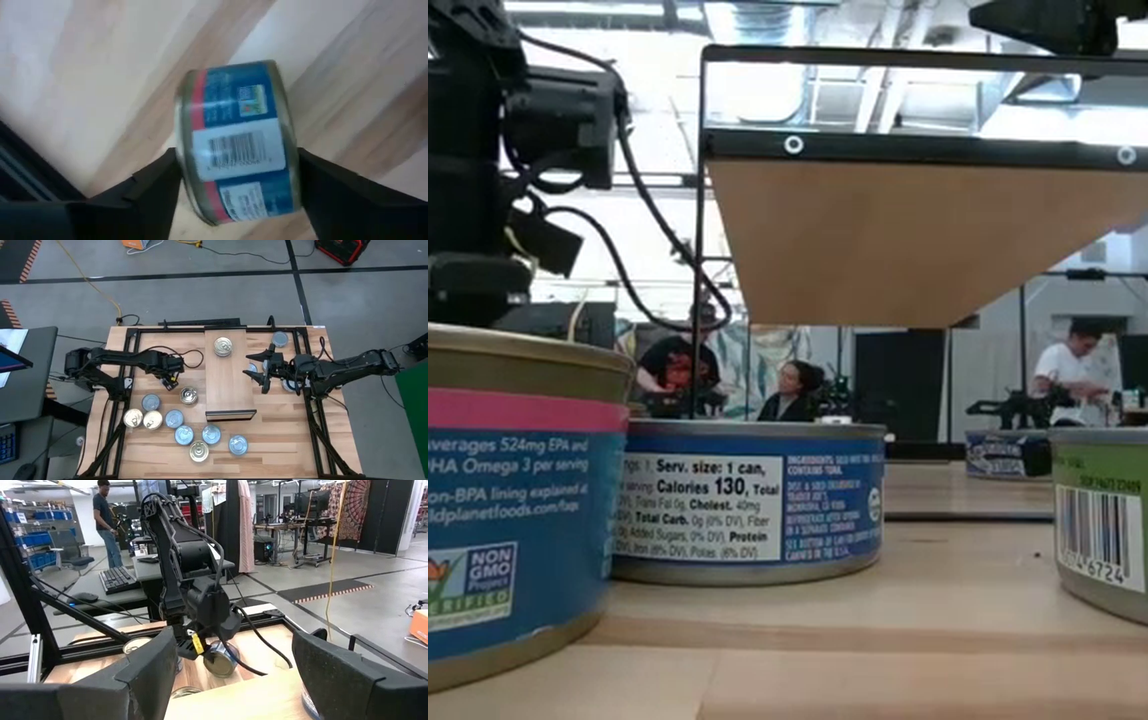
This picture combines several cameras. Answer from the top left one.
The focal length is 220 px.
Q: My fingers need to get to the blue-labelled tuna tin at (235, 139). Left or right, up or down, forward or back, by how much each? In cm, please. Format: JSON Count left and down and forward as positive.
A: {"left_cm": 0.3, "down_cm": -2.2, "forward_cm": -2.5}
